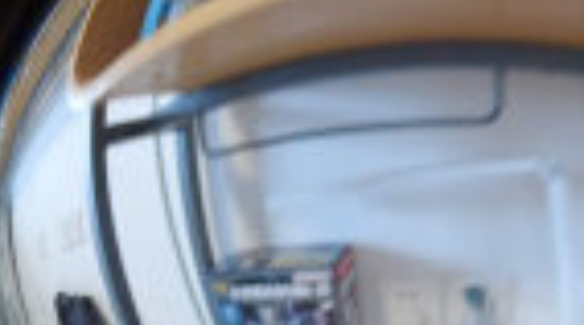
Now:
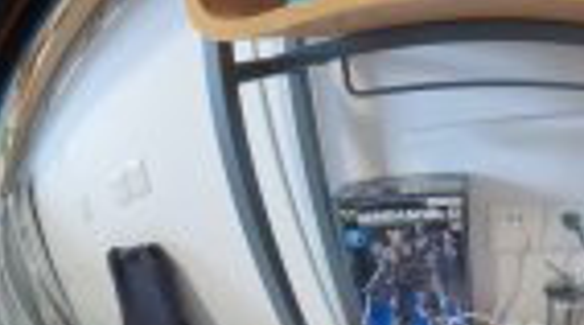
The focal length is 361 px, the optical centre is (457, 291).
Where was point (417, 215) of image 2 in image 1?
[285, 292]
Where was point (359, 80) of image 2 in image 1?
[242, 138]
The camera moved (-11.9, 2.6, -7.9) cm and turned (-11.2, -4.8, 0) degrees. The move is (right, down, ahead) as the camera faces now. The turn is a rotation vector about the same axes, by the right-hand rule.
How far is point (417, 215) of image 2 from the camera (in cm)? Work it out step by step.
Match in image 1: (285, 292)
Lens distortion: too large to triangulate
Depth ≈ 49.4 cm
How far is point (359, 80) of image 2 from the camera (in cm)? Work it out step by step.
Match in image 1: (242, 138)
Lens distortion: too large to triangulate
Depth ≈ 45.2 cm
